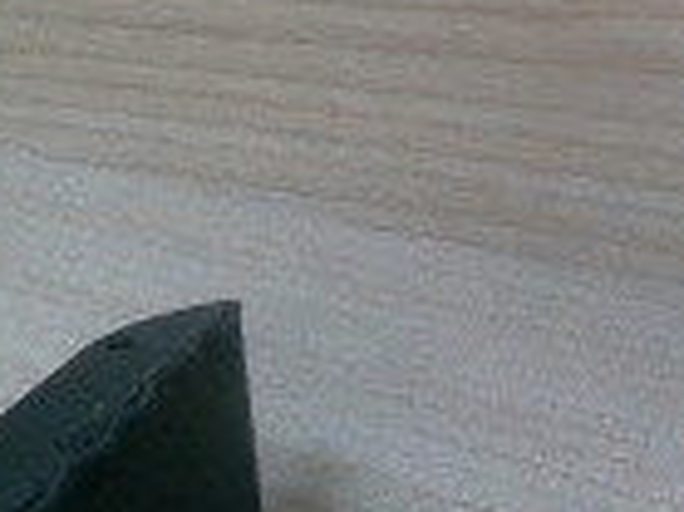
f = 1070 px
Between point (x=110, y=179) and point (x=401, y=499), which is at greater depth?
point (x=110, y=179)

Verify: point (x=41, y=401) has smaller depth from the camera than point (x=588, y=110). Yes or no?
yes

